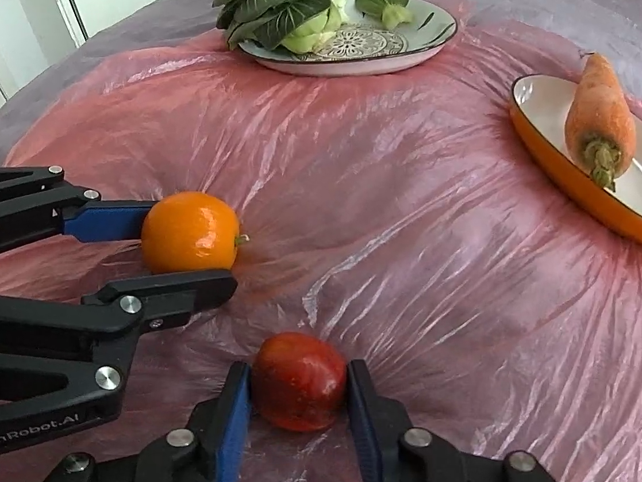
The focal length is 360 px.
In the picture, would the red fruit near column 296, row 372 be moved right or left to get to the orange near column 191, row 229?
left

Given a 5 cm finger opening, is the red fruit near column 296, row 372 too wide? Write 1 for yes and 0 for no.
0

To put the red fruit near column 296, row 372 at the orange near column 191, row 229, which way in the frame must it move? Answer with up or down.
up

